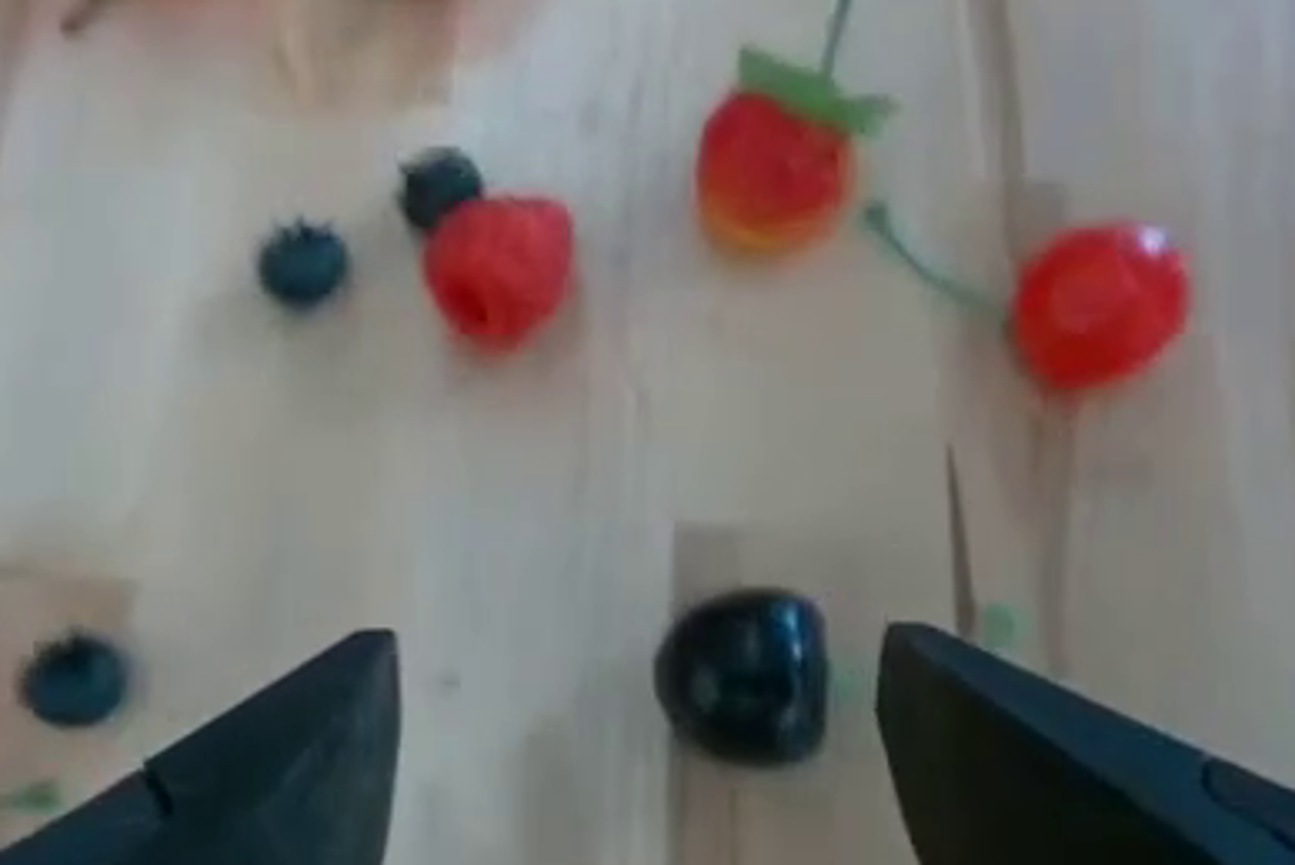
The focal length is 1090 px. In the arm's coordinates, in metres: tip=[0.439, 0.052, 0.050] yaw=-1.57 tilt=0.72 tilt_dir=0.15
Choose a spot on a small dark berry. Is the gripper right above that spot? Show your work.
Small dark berry: pixel (742, 672)
Where the gripper would land: (681, 754)
Error right in the picture ~ 0.009 m
Error up in the picture ~ 0.010 m
Picture right, in the arm's axes = (cos(yaw), sin(yaw)) = (cos(-1.57), sin(-1.57)) = (0.001, -1.000)
Picture up, in the arm's axes = (-sin(yaw), cos(yaw)) = (1.000, 0.001)
Move = error right * picture right + error up * picture up = 0.009 * (0.001, -1.000) + 0.010 * (1.000, 0.001) = (0.010, -0.009) m
Goal = tip + move = (0.439, 0.052) + (0.010, -0.009) = (0.449, 0.043) m
Length of the move = sqrt(0.010**2 + (-0.009)**2) = 0.013 m
Lined up (within 0.02 m)? 0.013 < 0.02, so yes
